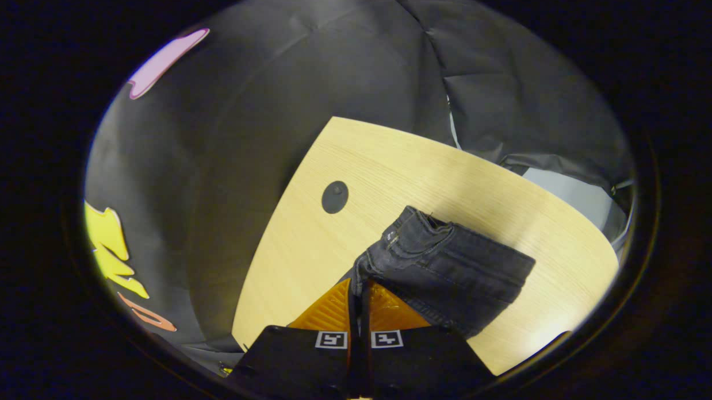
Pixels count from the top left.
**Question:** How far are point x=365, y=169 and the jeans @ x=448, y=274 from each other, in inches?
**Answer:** About 8.5 inches

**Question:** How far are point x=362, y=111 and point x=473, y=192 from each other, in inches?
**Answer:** About 13.0 inches

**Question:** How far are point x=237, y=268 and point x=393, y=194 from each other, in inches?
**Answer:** About 19.2 inches

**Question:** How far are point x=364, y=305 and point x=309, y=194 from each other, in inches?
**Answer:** About 11.7 inches

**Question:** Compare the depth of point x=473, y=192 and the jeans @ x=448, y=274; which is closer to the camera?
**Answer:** The jeans @ x=448, y=274

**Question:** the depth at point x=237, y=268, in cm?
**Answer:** About 42.0 centimeters

